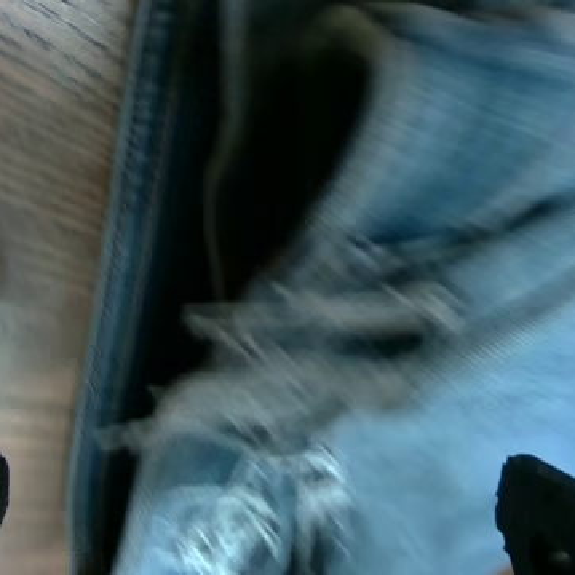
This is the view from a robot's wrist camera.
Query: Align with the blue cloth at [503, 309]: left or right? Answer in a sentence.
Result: It's right for the blue cloth.
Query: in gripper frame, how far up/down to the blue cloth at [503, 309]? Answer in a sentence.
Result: Move 2 cm down.
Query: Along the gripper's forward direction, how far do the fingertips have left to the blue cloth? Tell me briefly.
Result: Something like 10 cm.
